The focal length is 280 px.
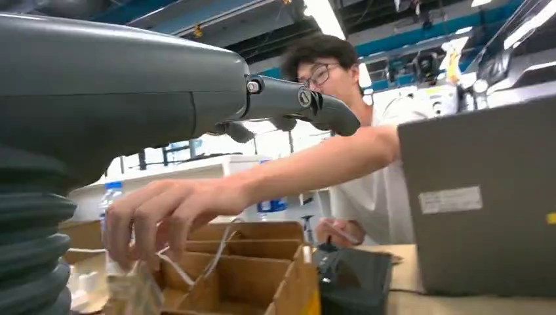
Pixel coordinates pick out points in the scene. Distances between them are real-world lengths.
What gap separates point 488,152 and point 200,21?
2967 mm

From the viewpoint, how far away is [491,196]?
32.9cm

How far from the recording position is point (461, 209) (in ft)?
1.132

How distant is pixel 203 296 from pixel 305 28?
12.023ft

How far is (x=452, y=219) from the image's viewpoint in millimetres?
352

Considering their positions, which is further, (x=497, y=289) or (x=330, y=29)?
(x=330, y=29)

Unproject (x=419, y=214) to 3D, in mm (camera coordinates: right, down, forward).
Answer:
(179, 72, 365)

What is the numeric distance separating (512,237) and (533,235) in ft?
0.066

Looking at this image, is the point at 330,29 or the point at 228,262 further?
the point at 330,29

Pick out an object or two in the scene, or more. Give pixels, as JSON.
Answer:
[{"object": "clear-wrapped card", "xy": [134, 289]}]

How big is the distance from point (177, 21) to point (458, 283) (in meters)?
3.234

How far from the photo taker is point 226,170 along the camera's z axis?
1.916 feet

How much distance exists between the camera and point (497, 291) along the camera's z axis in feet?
1.176

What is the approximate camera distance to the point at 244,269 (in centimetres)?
31.7

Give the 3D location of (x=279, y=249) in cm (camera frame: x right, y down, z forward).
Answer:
(-0.3, 10.6, 33.0)

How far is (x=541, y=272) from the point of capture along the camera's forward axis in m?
0.335

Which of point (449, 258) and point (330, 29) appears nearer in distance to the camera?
point (449, 258)

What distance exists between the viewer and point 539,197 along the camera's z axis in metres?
0.313
